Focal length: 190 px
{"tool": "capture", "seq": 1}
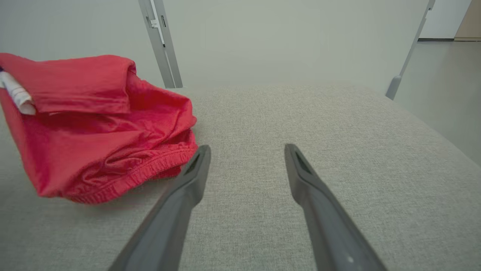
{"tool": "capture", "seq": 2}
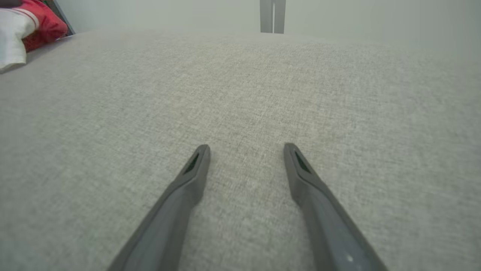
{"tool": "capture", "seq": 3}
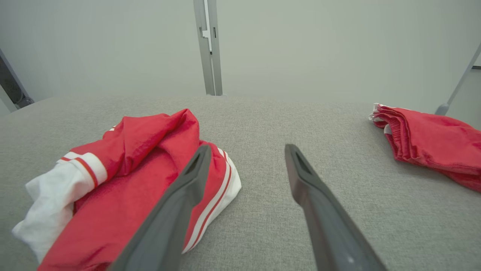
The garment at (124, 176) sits 19 cm from the camera.
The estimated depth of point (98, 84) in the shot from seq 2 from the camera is 18 cm.
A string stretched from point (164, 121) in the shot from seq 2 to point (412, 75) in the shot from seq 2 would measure 19 cm.
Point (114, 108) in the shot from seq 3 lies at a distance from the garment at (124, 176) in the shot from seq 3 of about 29 cm.
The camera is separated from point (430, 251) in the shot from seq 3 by 16 cm.
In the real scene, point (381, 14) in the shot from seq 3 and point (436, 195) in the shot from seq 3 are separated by 66 cm, point to point.
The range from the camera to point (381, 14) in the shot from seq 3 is 61 cm.
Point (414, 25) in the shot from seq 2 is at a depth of 44 cm.
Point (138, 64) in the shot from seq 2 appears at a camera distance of 20 cm.
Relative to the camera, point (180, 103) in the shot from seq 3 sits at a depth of 43 cm.
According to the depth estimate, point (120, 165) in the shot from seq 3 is 19 cm from the camera.
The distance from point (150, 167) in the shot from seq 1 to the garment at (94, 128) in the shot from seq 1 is 8 cm.
